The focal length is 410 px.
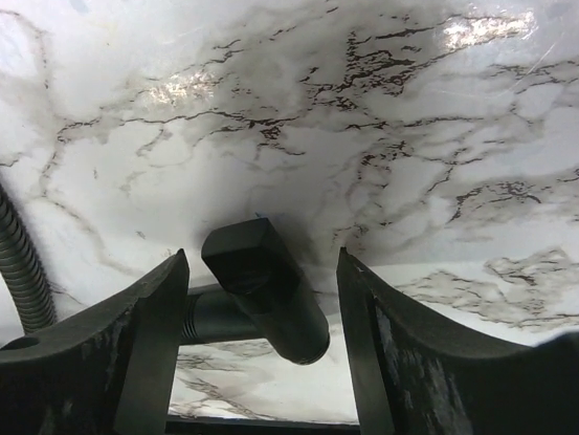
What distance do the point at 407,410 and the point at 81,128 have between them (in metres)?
0.122

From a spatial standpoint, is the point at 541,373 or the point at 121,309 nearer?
the point at 541,373

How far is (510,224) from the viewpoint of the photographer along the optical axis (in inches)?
5.25

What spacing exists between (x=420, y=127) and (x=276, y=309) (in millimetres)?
74

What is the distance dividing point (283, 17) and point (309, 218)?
0.214 feet

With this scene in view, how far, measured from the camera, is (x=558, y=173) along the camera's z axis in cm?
12.0

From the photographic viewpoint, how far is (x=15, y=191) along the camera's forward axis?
15.2 cm

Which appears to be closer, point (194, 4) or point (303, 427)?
point (194, 4)

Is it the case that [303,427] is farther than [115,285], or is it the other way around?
[303,427]

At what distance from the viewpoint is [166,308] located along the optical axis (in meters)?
0.118

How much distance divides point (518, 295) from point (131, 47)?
0.155 metres

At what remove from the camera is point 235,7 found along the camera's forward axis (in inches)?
3.98

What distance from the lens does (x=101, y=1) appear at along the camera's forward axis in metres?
0.104

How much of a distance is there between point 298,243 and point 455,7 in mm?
88

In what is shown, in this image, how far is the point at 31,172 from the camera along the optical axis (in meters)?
0.144

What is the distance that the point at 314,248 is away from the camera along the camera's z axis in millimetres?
151

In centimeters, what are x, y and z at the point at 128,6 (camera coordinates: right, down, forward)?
(-4.2, -5.5, 10.4)

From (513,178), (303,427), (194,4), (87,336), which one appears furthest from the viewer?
(303,427)

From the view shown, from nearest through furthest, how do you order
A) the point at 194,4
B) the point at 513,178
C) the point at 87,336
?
the point at 87,336, the point at 194,4, the point at 513,178

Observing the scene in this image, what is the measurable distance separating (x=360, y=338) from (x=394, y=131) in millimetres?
58

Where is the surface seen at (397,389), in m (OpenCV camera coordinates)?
(0.019, 0.031, 0.075)

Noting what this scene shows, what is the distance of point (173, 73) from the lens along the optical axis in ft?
0.375

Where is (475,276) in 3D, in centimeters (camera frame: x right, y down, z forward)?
(6.7, 2.1, 15.0)
